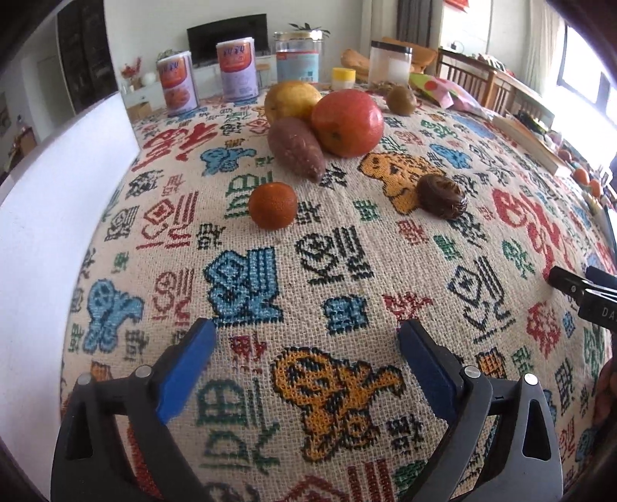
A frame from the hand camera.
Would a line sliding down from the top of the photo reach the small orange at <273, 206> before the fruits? No
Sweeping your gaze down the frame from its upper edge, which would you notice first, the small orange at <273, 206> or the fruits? The fruits
